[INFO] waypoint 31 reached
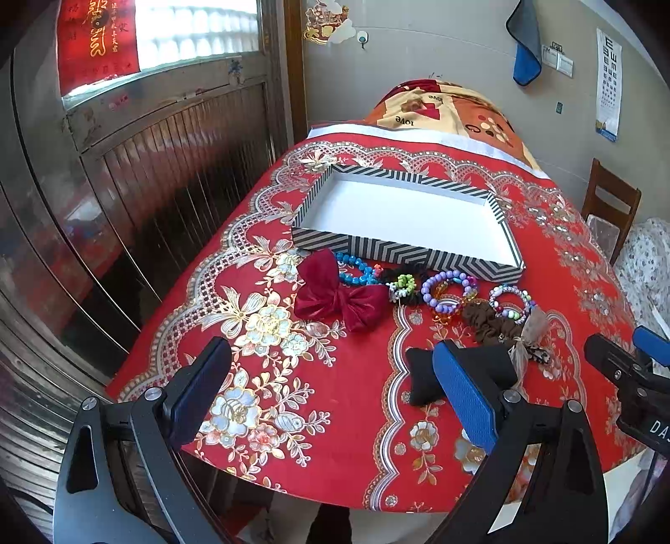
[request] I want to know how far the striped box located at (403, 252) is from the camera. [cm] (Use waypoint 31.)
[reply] 31.7 cm.
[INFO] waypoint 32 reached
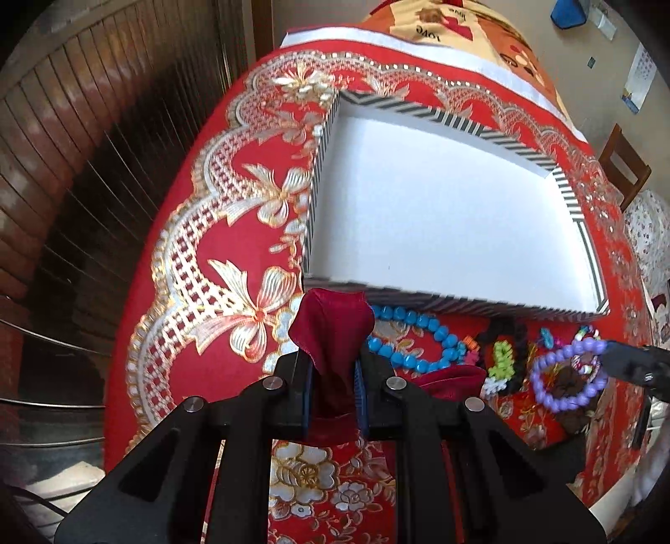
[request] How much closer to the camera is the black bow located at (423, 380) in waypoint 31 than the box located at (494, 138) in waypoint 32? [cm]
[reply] 3.8 cm.
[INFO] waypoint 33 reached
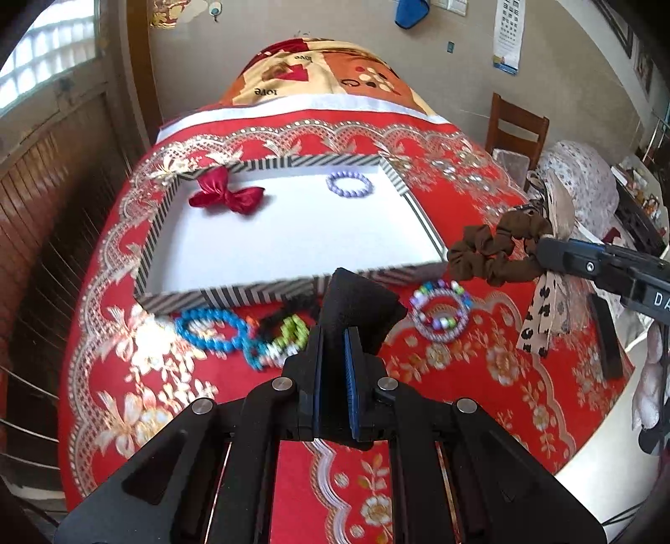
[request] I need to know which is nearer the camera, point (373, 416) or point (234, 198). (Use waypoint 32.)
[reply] Point (373, 416).
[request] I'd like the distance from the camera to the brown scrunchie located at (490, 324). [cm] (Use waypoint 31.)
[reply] 25.0 cm.
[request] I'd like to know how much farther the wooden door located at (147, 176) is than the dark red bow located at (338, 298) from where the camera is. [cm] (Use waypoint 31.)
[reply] 5.9 cm.
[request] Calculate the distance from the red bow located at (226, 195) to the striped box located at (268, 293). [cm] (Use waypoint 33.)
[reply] 16.7 cm.
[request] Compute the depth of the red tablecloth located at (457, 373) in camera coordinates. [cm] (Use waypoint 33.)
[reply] 21.6 cm.
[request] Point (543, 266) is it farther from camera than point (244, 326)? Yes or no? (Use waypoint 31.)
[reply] Yes.
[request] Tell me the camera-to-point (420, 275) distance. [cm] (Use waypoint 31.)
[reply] 30.7 cm.
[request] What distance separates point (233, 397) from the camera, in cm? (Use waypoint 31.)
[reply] 21.9 cm.
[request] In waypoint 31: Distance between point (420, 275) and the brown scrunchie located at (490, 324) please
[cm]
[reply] 10.7 cm.
